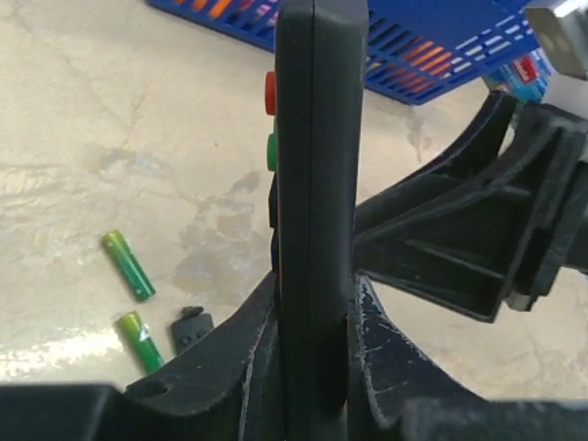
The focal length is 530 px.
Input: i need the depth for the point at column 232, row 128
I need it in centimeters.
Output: Close to 41.1 centimeters.
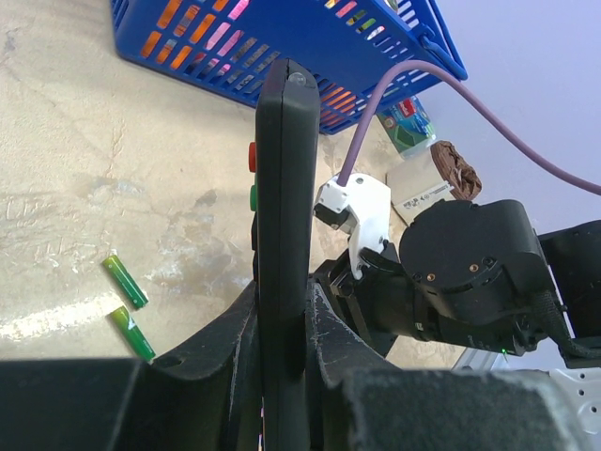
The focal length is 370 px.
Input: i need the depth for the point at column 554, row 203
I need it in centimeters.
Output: Close to 66.6 centimeters.
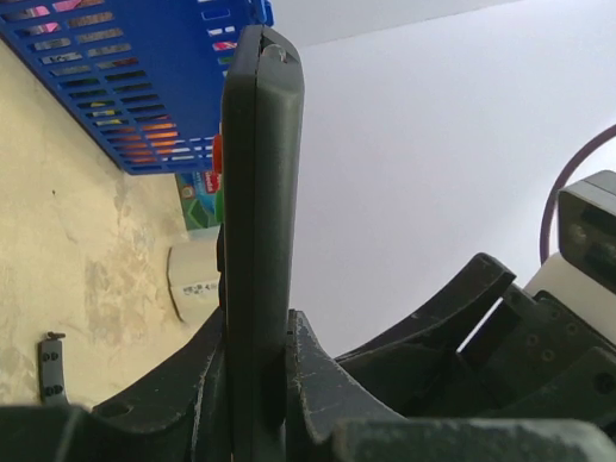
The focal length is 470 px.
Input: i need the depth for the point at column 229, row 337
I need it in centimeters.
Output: Close to 10.2 centimeters.
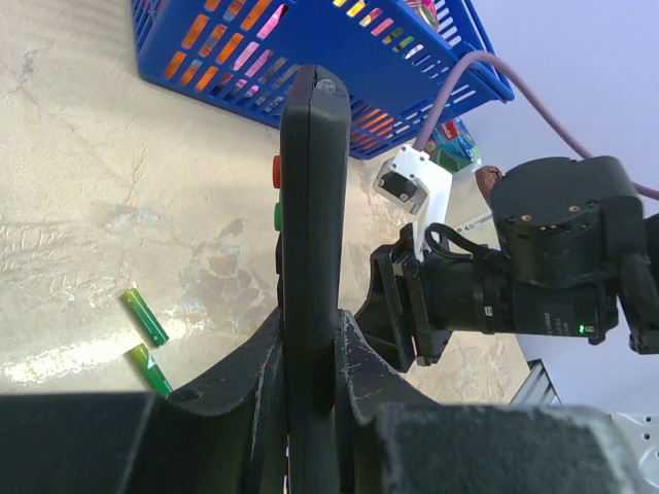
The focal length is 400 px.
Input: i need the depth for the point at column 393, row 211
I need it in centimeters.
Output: Close to 59.1 centimeters.
